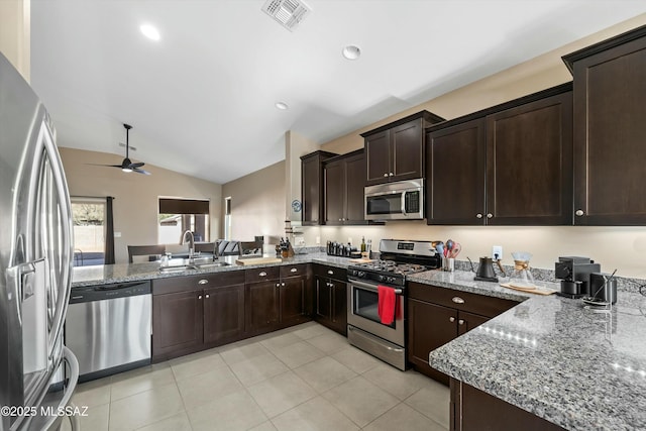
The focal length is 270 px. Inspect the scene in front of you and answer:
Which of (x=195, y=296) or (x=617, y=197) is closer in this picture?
(x=617, y=197)

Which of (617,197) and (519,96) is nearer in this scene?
(617,197)

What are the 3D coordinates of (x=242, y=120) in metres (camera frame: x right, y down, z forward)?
(-1.27, -1.51, 4.29)

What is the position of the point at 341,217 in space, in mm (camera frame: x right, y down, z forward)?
(272, 29, 3947)

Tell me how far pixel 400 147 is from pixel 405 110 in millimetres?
764

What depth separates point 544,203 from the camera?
2.05 m

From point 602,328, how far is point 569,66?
1724mm

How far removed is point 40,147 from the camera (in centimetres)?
77

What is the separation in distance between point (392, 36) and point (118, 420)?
3715 mm

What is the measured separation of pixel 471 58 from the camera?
248 centimetres

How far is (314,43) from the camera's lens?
2555mm

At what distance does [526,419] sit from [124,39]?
417 cm

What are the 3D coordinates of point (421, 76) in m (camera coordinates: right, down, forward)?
(1.02, -1.45, 2.81)

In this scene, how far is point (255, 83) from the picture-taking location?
3.29 metres

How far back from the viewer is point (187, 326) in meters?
2.88

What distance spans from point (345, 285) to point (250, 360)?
1315 millimetres

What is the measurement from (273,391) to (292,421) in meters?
0.40

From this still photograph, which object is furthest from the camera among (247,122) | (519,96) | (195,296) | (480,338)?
(247,122)

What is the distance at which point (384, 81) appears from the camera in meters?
2.98

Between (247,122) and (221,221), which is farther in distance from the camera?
(221,221)

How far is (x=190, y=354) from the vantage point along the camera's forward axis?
114 inches

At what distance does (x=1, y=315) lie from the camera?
0.59 metres

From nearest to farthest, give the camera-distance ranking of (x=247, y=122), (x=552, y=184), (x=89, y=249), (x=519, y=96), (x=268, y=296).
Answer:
(x=552, y=184) → (x=519, y=96) → (x=268, y=296) → (x=247, y=122) → (x=89, y=249)
